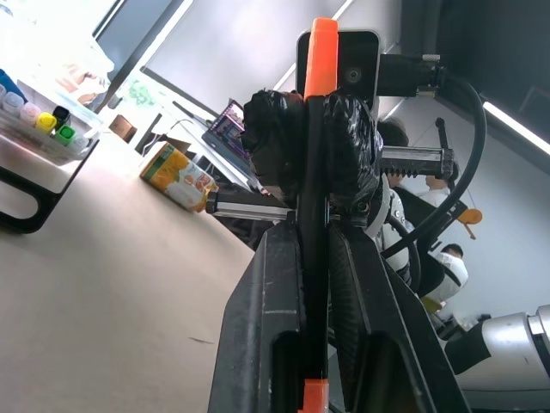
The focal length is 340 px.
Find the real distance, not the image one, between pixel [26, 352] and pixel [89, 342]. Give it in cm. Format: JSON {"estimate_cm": 4.0}
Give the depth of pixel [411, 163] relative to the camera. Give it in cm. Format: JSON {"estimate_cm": 14.6}
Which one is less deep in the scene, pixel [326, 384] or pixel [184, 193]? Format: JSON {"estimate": "pixel [326, 384]"}
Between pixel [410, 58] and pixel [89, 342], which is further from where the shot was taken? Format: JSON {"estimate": "pixel [89, 342]"}
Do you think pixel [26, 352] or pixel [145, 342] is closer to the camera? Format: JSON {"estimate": "pixel [26, 352]"}
